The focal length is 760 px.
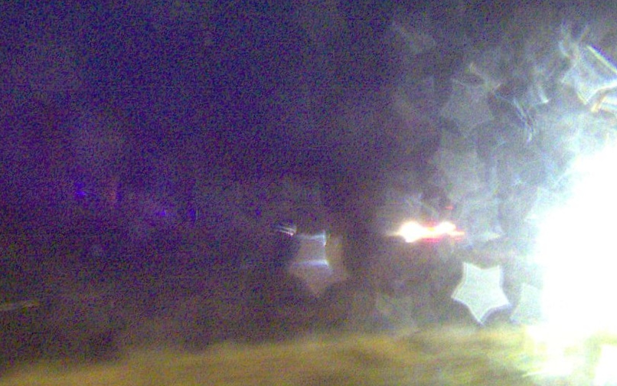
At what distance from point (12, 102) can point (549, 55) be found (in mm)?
27261

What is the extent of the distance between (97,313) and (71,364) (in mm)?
3185

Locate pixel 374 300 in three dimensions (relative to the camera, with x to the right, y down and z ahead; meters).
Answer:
(2.83, 4.34, 31.47)

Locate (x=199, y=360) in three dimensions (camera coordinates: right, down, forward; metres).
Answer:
(-4.24, 6.46, 30.84)

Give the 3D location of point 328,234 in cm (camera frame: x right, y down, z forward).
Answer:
(171, 313, 5879)

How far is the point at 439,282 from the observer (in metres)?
30.1

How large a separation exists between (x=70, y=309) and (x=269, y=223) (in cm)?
3996

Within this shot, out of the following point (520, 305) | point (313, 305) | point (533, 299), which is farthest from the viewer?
point (313, 305)

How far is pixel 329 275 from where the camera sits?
37390 millimetres

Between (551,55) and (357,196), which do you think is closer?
(551,55)

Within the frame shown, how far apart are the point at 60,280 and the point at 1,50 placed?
39.8 meters

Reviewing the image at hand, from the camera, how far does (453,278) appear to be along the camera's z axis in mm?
30430

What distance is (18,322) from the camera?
38022 millimetres

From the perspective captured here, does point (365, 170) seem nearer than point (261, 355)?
No

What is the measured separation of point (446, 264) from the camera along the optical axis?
111ft

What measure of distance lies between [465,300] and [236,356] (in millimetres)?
8621

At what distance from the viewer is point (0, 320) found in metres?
38.3

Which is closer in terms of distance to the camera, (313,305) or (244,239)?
(313,305)

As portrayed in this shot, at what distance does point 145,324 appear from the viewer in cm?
3531

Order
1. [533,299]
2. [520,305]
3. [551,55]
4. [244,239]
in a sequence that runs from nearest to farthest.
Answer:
[551,55] → [520,305] → [533,299] → [244,239]

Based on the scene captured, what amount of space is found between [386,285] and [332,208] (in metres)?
25.7

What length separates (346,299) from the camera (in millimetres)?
32687

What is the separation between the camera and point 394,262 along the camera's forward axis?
37.7 meters
